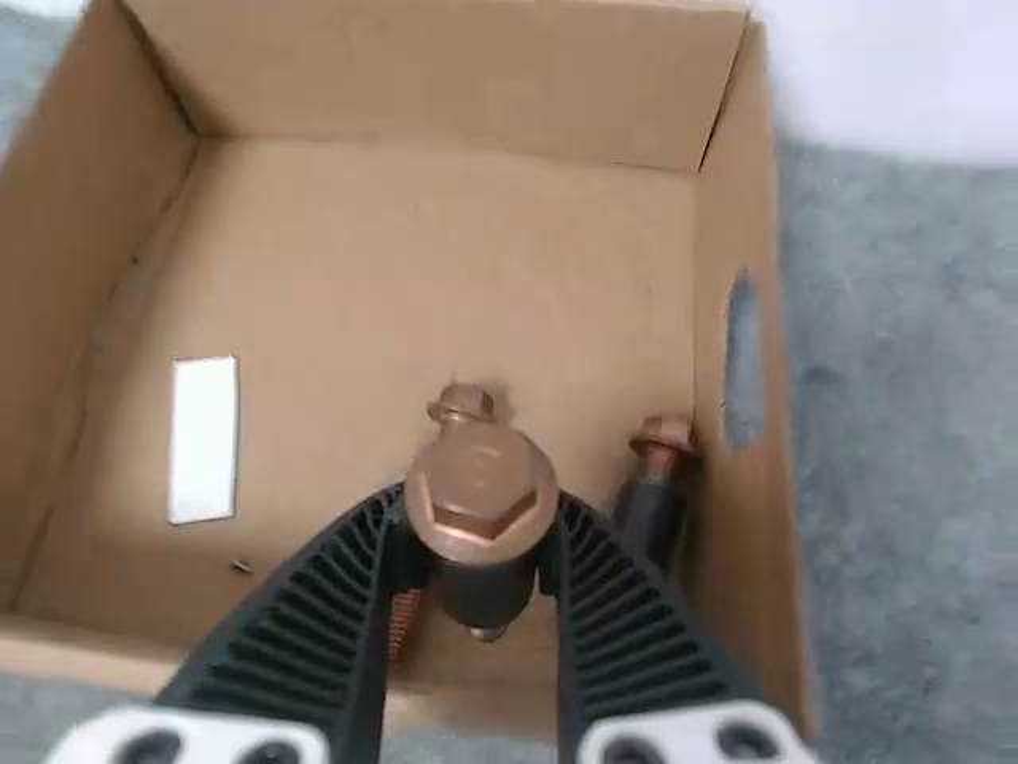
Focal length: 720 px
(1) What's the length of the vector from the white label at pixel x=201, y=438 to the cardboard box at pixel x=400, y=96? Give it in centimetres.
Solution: approximately 13.2 cm
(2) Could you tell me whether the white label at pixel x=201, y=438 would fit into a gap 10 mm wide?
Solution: no
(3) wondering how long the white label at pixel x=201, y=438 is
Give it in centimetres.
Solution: approximately 5.1 cm
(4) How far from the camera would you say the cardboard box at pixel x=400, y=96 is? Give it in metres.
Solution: approximately 0.251 m
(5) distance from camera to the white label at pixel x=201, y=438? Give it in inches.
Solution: approximately 8.7 in
